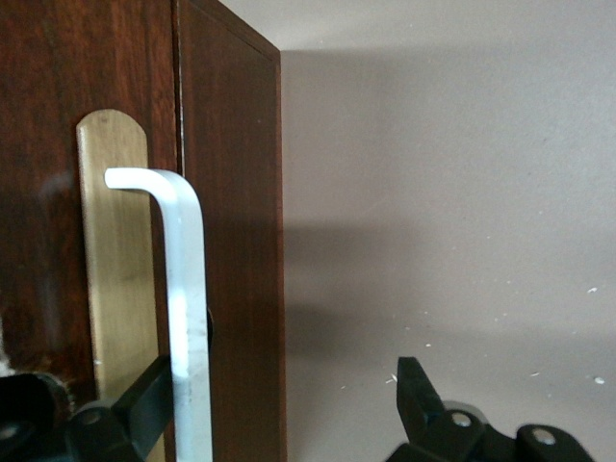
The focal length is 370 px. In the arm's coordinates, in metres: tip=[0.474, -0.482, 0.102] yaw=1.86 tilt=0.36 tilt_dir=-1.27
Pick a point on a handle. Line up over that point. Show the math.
Handle: at (174, 194)
Going straight down, the gripper lands at: (351, 307)
Gap right in the image ≈ -0.017 m
Gap up in the image ≈ 0.079 m
Image right, in the arm's axes = (cos(yaw), sin(yaw)) = (cos(1.86), sin(1.86)) = (-0.285, 0.958)
Image up, in the arm's axes = (-sin(yaw), cos(yaw)) = (-0.958, -0.285)
Move = gap right × image right + gap up × image up = -0.017 × (-0.285, 0.958) + 0.079 × (-0.958, -0.285) = (-0.071, -0.039) m
Goal = tip + move = (0.474, -0.482) + (-0.071, -0.039) = (0.403, -0.521) m
Distance to move = √((-0.071)² + (-0.039)²) = 0.081 m
Lined up to begin with (within 0.02 m)? 0.081 ≥ 0.02, so no
